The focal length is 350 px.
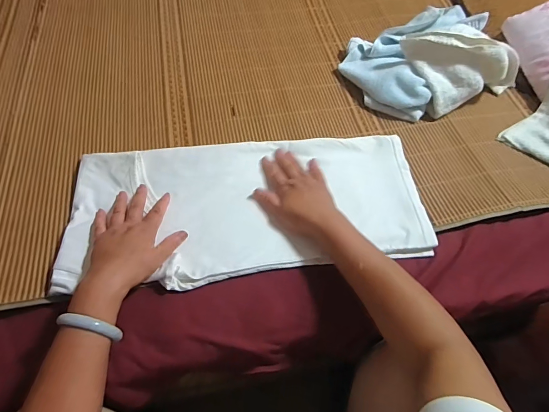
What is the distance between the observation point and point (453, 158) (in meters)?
0.64

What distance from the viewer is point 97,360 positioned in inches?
15.48

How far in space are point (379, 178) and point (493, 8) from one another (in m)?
0.57

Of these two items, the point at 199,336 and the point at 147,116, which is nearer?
the point at 199,336

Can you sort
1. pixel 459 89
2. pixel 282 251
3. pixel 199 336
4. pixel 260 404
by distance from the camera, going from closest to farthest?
1. pixel 199 336
2. pixel 282 251
3. pixel 459 89
4. pixel 260 404

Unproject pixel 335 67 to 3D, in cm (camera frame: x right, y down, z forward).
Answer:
(13.3, -30.3, 77.6)

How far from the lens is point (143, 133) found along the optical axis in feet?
2.08

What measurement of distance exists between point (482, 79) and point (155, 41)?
0.67 meters

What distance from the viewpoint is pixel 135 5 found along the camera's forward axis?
0.83 metres

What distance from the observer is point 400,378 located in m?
0.42

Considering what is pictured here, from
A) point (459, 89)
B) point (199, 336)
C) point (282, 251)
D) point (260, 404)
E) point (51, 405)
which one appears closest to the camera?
point (51, 405)

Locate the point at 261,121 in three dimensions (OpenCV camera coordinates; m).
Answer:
(-0.026, -0.160, 0.671)

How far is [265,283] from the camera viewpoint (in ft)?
1.64

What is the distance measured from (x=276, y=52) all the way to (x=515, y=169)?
52.1 cm

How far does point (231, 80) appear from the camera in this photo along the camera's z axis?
719 mm

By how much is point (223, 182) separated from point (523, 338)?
0.48m

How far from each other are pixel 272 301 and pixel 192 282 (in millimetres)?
114

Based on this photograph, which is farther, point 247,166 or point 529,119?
point 529,119

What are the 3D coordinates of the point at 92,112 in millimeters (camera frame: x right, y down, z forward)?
(-340, -174, 654)

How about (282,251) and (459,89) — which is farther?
(459,89)

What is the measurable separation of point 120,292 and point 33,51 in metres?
0.60

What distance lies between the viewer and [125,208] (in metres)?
0.53

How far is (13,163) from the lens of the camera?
1.906ft
